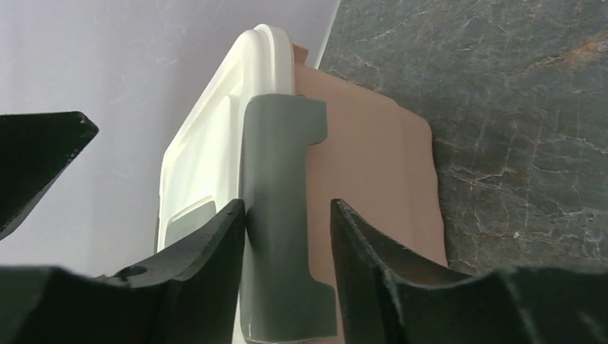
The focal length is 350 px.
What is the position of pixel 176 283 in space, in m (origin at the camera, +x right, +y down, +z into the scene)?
(-0.023, 0.020, 0.060)

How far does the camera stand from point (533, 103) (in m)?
0.20

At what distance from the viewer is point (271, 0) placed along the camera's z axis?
43.8cm

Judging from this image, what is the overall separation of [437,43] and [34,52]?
16.12 inches

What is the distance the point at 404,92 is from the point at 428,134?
52 millimetres

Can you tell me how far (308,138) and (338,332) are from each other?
84 mm

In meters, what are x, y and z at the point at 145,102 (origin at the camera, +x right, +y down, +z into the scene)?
(-0.204, -0.090, 0.435)

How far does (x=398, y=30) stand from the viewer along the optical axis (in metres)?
0.31

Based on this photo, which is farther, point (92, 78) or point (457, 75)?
point (92, 78)

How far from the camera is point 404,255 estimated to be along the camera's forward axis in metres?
0.09

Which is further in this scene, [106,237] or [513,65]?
[106,237]

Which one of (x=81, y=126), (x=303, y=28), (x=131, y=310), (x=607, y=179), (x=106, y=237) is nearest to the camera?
(x=131, y=310)

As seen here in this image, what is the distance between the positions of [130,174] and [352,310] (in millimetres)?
461

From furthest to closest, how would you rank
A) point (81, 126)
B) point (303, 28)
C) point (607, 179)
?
point (303, 28) → point (607, 179) → point (81, 126)

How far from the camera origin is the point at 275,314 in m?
0.13

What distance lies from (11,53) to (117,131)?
133 millimetres

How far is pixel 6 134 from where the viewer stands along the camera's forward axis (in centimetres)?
14.2

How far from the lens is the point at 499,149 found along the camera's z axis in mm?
219

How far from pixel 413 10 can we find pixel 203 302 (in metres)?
0.30

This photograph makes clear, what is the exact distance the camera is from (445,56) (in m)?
0.26

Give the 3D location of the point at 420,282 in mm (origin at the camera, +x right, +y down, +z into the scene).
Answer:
(22, 21, 67)

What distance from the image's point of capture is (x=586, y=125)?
18.1 cm

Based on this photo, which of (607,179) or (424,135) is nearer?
(607,179)
